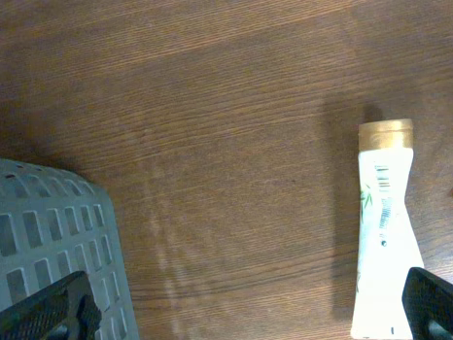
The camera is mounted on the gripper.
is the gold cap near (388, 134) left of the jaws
no
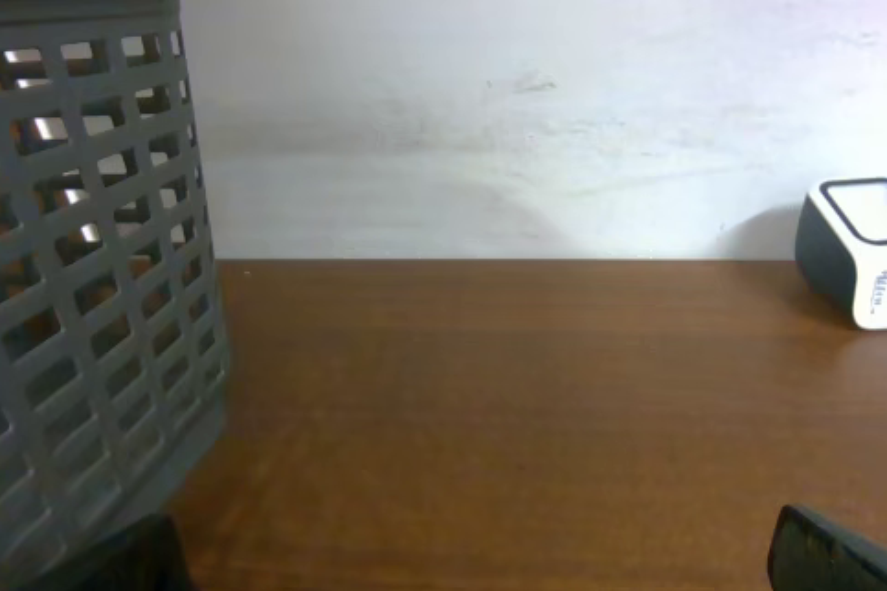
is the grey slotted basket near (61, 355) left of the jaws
yes
